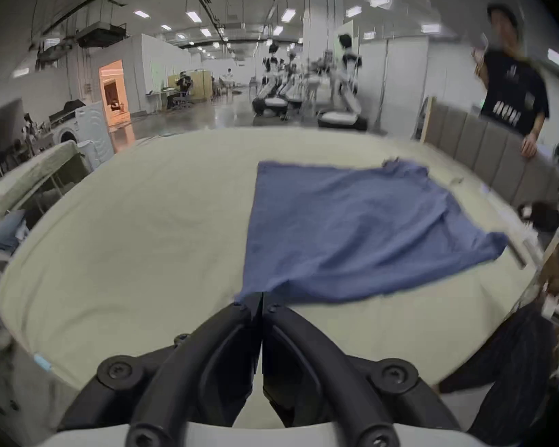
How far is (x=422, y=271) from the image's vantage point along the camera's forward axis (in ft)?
0.919

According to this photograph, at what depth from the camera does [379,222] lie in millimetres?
374

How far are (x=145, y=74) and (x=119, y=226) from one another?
7.203 meters

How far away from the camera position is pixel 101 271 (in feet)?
0.809

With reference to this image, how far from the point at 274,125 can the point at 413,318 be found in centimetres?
329.7

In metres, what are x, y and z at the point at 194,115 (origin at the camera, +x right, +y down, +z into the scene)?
(-2.125, -2.721, 4.087)

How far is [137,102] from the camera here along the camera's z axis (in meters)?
4.486

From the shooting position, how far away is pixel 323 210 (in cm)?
40.2

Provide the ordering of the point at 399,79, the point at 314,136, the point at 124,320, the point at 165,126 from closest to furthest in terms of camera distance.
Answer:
the point at 124,320 → the point at 314,136 → the point at 399,79 → the point at 165,126

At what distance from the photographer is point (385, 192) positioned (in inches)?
18.21

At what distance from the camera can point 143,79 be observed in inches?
158.79

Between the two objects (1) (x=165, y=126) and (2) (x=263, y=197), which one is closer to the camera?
(2) (x=263, y=197)

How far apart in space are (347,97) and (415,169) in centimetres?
228.6

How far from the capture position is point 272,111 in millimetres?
3379

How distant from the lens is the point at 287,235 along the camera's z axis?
0.346 m

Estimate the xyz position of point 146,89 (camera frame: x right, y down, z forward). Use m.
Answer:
(-4.302, -4.380, 4.281)

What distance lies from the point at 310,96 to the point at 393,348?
4.707 m

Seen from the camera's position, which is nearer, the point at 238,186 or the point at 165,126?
the point at 238,186

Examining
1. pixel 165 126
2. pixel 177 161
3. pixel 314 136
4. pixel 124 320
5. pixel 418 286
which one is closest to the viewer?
pixel 124 320

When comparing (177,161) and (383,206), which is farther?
(177,161)

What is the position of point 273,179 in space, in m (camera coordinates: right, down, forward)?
(-0.016, -0.115, 0.499)

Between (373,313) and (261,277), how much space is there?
171mm

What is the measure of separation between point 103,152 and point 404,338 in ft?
9.935
